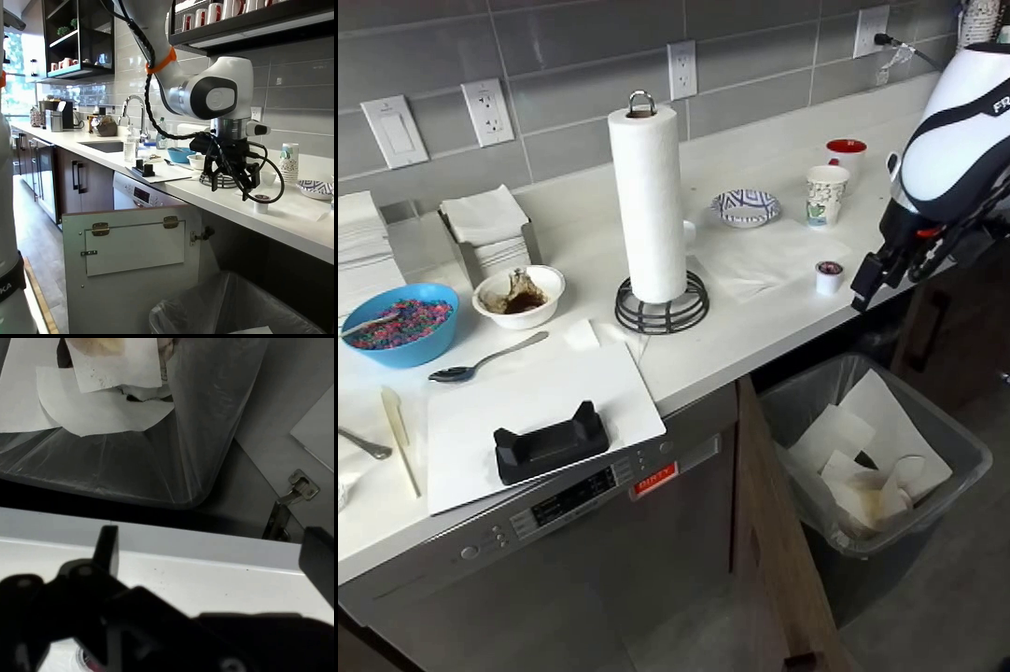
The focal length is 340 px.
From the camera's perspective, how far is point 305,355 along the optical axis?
20.72 inches

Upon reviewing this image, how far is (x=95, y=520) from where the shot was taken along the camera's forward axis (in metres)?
0.261

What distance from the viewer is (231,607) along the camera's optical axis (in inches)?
11.06

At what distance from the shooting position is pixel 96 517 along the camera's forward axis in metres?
0.597

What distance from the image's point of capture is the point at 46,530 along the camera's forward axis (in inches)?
9.49

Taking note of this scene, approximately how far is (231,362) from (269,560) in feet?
1.085

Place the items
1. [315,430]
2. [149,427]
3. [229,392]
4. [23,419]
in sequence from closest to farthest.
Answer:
[315,430] → [229,392] → [23,419] → [149,427]

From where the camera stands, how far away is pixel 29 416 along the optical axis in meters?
0.560

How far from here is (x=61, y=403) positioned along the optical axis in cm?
60.7

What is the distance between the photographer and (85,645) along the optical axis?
0.362 feet

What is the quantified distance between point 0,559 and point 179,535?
13.3 cm

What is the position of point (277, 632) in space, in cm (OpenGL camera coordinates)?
(2.9, -3.4, -9.2)

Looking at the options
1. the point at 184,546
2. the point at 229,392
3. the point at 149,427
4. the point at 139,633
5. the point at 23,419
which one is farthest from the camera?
the point at 149,427

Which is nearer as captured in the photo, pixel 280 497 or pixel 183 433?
pixel 280 497

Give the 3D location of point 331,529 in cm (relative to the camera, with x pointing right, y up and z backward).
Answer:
(16.9, -2.6, -36.3)

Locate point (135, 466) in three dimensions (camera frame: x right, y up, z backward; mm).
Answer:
(-56, 69, -602)

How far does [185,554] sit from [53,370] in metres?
0.510

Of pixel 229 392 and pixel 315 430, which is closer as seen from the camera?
pixel 315 430

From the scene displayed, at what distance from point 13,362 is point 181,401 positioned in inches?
10.55

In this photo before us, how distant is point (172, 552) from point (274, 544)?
9.3cm

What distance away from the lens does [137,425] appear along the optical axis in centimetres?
66.7

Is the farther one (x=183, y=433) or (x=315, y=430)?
(x=183, y=433)

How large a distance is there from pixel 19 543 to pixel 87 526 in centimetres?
5.0
